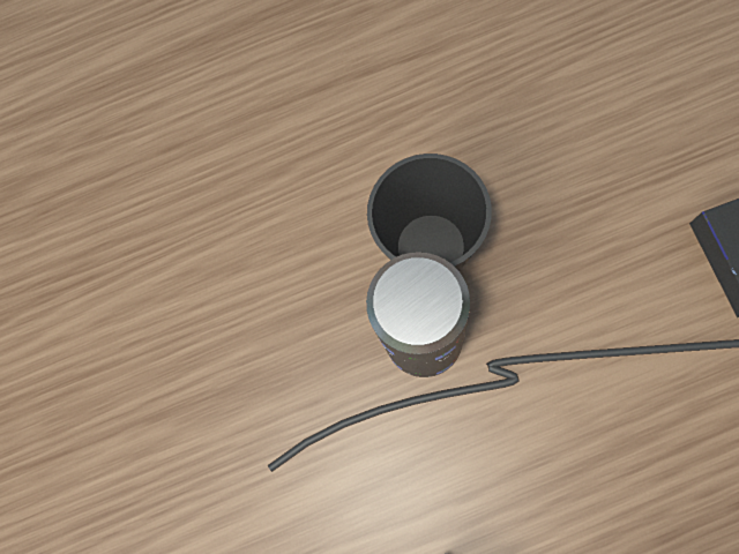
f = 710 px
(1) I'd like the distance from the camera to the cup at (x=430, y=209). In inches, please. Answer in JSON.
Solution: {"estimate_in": 19.5}
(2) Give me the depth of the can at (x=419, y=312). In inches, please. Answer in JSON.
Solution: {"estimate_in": 14.0}
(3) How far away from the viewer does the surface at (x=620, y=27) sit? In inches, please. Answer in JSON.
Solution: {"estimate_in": 20.7}
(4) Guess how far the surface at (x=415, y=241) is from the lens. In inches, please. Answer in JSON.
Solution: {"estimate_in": 19.7}
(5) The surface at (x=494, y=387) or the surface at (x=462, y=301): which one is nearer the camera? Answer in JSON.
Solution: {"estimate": "surface at (x=462, y=301)"}
